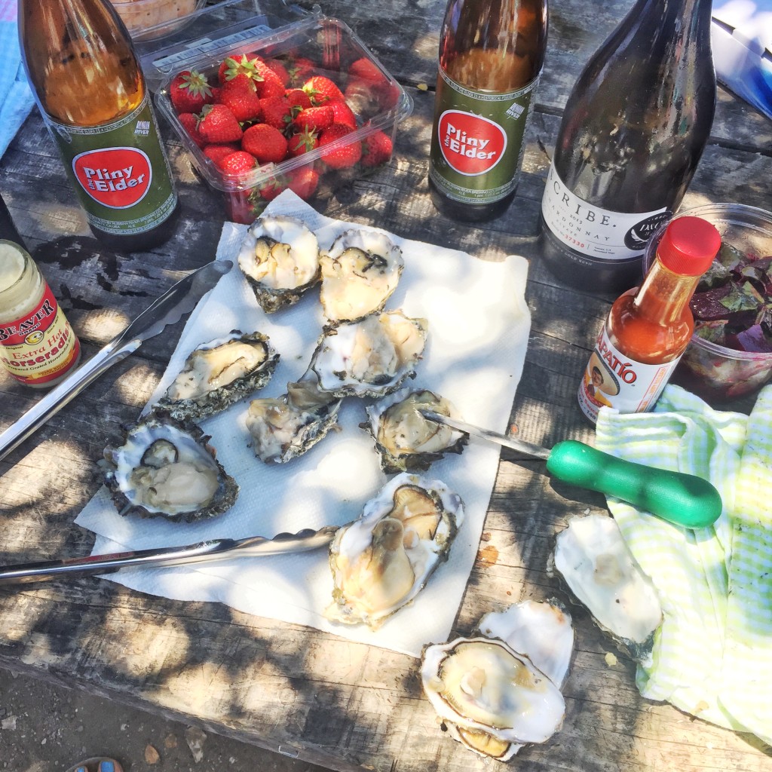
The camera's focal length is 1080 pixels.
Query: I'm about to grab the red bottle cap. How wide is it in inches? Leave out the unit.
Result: 1.3
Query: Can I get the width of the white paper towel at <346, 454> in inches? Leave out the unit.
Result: 11.4
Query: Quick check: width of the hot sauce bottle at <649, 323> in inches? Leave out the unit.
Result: 1.9
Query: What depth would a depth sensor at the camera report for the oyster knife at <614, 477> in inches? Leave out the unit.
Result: 25.1
